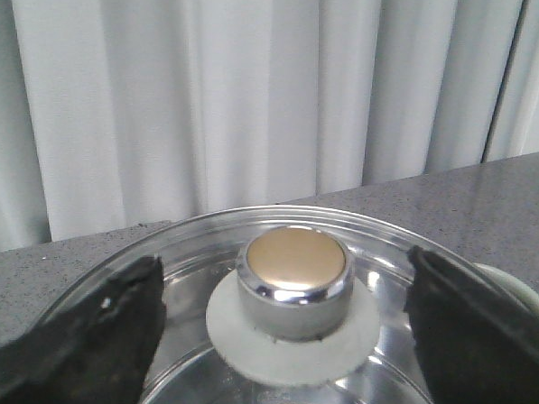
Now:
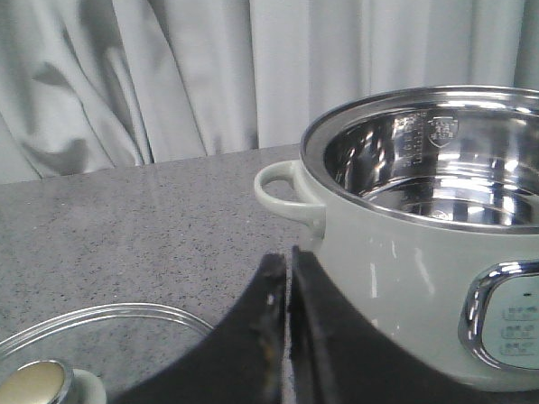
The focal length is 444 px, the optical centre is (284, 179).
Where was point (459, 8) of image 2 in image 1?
[305, 68]
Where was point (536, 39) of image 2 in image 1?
[388, 102]
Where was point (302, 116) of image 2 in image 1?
[112, 192]
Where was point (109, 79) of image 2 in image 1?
out of view
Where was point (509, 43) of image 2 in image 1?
[360, 109]
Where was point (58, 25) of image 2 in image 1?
out of view
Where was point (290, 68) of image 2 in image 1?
[88, 133]
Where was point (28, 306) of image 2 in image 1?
out of view
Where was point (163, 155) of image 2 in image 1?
out of view
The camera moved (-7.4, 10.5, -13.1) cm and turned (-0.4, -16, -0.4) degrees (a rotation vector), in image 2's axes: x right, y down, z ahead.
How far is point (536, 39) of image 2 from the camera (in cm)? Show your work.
Same point in image 1: (388, 102)
Lens distortion: small
With the camera's turn undone = (388, 102) rotated by (0.4, 16, 0.4) degrees = (533, 91)
Disparity in y = 91 - 39 = 52 px
Pixels from centre = 91 - 179 = -88 px
Depth = (focal length * move down - pixels from centre * move ahead) / disparity = (444 * 10.5 - (-88) * (-13.1)) / 52 = (4662 - 1152.8) / 52 = 3509.2 / 52 = 67.5 cm
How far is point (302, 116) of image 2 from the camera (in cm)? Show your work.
Same point in image 1: (112, 192)
Lens distortion: small
With the camera's turn undone = (112, 192) rotated by (0.4, 16, 0.4) degrees = (244, 187)
Disparity in y = 187 - 116 = 71 px
Pixels from centre = 187 - 179 = 8 px
Depth = (focal length * move down - pixels from centre * move ahead) / disparity = (444 * 10.5 - 8 * (-13.1)) / 71 = (4662 - (-104.8)) / 71 = 4766.8 / 71 = 67.1 cm
